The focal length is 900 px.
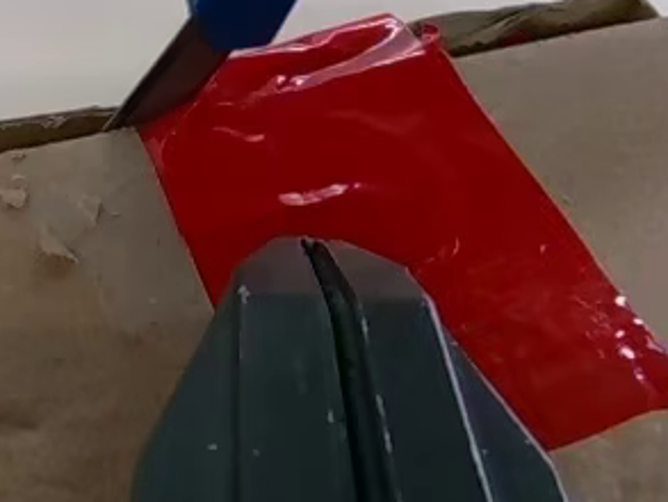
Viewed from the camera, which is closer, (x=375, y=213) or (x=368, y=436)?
(x=368, y=436)

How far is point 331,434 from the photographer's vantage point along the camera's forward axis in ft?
0.207

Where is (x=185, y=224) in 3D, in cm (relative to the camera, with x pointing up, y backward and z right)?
(0.3, -10.9, -1.8)

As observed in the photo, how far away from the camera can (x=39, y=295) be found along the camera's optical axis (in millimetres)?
98

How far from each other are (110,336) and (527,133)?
68 millimetres

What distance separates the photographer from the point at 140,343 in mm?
98

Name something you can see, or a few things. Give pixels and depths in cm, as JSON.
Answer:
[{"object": "tape", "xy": [418, 215], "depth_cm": 11.4}]

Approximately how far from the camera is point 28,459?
3.35 inches

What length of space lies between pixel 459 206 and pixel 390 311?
4.2 centimetres

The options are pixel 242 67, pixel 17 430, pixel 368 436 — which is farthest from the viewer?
pixel 242 67

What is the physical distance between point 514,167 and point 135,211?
50mm

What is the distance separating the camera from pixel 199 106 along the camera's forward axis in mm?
119

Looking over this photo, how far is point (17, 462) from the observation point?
0.085 m

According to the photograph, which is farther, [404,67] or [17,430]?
[404,67]

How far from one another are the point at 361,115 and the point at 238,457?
69 mm

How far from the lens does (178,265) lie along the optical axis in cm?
10.5

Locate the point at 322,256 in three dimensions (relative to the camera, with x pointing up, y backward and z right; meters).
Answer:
(-0.001, -0.095, -0.001)

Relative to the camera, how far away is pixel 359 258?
3.73 inches
